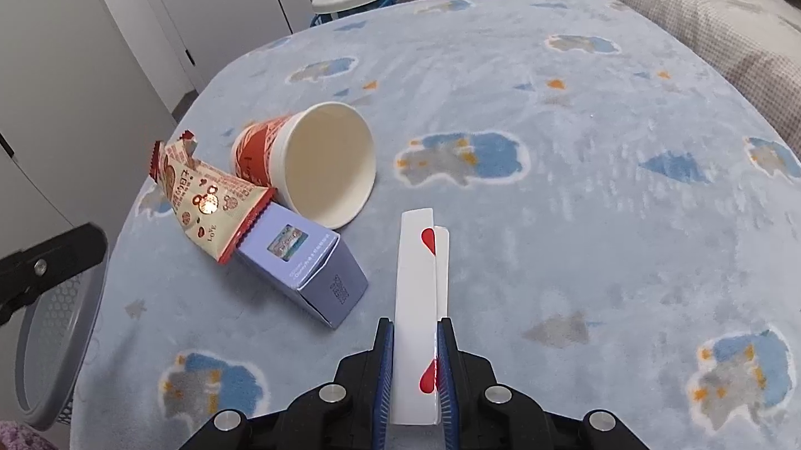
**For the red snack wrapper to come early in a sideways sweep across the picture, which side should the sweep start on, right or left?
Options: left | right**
left

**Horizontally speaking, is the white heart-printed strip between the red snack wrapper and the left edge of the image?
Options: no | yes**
no

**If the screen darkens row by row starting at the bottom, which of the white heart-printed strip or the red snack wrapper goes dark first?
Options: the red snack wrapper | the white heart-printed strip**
the white heart-printed strip

